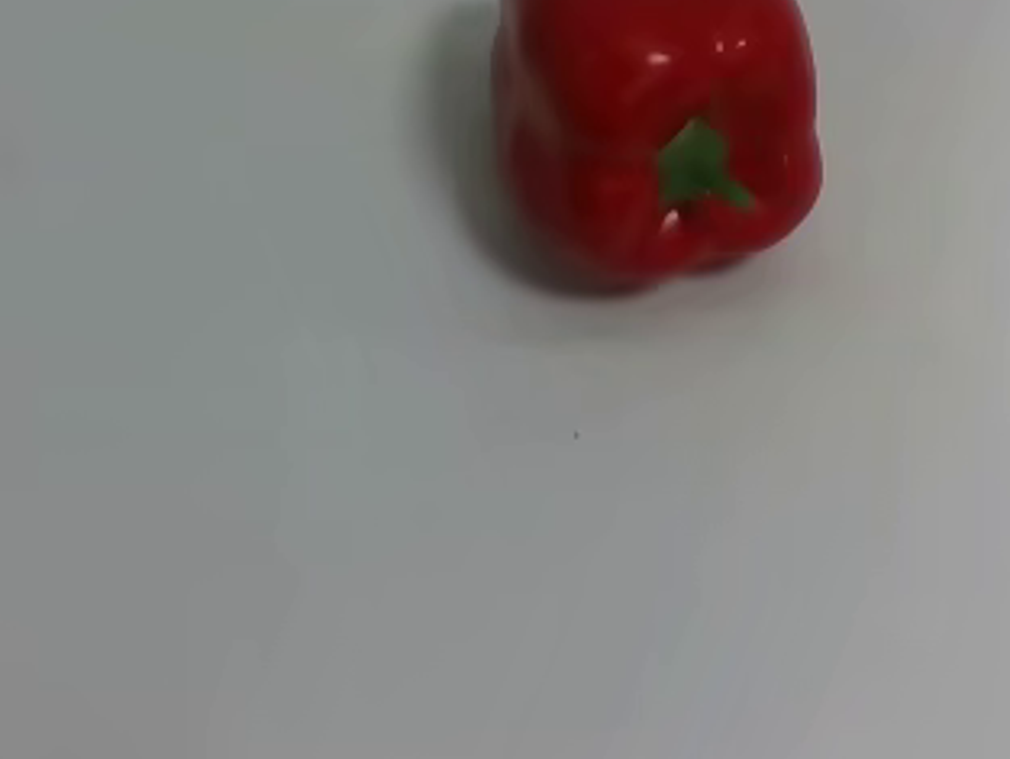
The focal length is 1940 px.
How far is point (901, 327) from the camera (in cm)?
44.5
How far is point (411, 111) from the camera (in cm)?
48.8
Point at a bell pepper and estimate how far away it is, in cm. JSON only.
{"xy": [656, 79], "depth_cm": 41.8}
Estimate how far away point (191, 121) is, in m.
0.487
